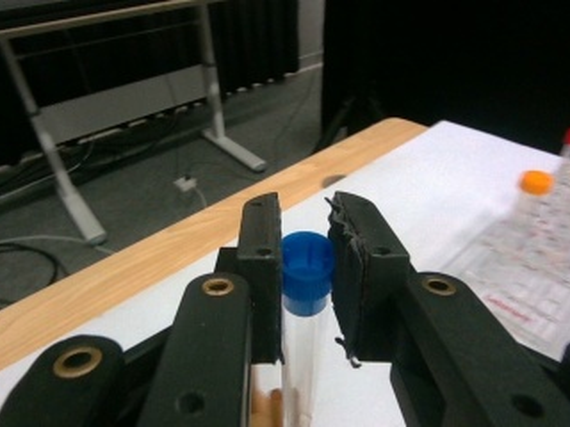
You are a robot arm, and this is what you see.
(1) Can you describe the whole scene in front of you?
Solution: My two dark gripper jaws are closed around the cap of a clear tube, above a table with a white surface and a wooden edge. To the right are some blurry clear items, one with an orange top. Behind the table I can see a grey floor with cables, the metal legs of another table and dark curtains.
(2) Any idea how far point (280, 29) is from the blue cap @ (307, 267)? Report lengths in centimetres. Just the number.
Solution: 263
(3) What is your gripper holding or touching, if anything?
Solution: A clear tube with a blue cap
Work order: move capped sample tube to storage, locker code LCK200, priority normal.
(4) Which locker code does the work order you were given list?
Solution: LCK200
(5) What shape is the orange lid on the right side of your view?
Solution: Round
